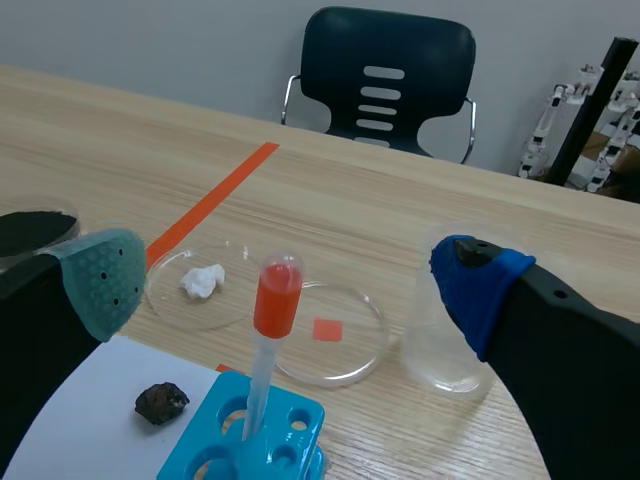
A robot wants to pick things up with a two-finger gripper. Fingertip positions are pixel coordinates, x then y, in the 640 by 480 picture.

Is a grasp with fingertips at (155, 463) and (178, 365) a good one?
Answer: Yes

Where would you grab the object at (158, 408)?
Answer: [[108, 450], [211, 372]]

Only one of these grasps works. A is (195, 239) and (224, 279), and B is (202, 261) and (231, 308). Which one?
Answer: B

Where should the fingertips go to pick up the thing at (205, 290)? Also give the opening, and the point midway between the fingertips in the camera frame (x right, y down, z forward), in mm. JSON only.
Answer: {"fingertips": [[166, 292], [239, 280]], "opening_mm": 56, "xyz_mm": [-97, 38, 311]}

